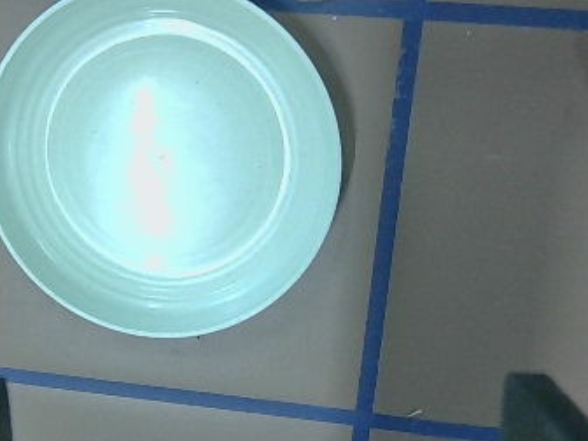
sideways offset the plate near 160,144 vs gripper Left 3.7 cm
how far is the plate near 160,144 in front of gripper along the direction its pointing 29.8 cm
